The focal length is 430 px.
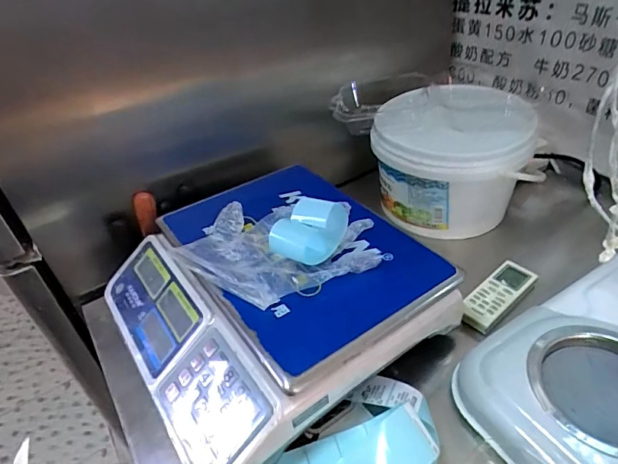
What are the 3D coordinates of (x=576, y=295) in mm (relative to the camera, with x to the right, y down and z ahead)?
(314, 75, 506)

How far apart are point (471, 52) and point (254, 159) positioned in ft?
1.466

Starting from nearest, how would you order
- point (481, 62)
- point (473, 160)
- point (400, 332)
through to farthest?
1. point (400, 332)
2. point (473, 160)
3. point (481, 62)

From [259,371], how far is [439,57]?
811 millimetres

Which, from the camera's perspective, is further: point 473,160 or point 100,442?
point 100,442

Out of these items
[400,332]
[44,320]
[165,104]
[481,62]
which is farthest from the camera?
[165,104]

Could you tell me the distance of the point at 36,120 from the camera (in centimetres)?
88.3

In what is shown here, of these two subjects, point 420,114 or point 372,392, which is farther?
point 420,114

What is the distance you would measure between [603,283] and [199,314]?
1.553ft

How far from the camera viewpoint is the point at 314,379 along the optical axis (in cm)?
38.1

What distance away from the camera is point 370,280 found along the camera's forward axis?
1.541ft

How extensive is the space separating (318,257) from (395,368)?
16.0 cm

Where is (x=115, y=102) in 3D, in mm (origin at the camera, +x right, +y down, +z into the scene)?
(-470, -315, 1047)

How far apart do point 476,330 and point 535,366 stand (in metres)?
0.090

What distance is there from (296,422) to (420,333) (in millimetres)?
160

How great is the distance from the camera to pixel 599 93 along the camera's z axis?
68.2cm

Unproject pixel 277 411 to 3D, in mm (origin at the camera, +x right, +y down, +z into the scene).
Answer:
(-28, 156, 375)

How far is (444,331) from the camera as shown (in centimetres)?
48.8

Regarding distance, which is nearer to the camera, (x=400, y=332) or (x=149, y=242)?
(x=400, y=332)

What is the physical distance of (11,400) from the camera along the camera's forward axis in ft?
4.514

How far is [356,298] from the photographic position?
462 millimetres

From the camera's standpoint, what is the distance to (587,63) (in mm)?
672

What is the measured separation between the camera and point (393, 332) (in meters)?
0.427
